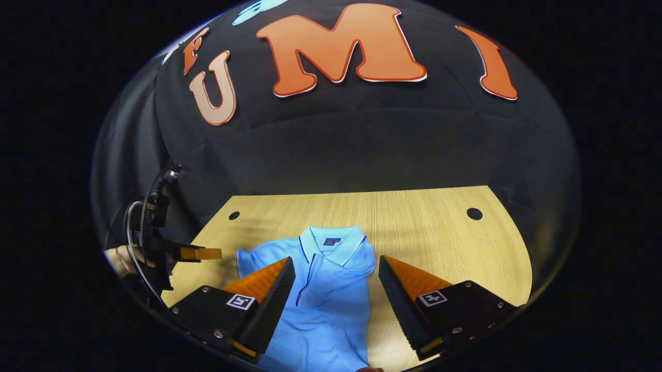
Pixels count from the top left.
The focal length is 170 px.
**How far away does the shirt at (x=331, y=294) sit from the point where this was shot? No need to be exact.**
25 centimeters.

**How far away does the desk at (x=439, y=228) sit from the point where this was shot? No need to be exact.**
34 centimeters.

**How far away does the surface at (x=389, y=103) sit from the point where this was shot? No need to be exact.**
31 centimeters.

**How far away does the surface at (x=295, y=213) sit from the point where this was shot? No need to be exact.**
53 centimeters.

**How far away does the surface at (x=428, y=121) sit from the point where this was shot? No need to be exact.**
32 centimeters.

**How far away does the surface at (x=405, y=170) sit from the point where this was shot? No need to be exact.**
45 centimeters.

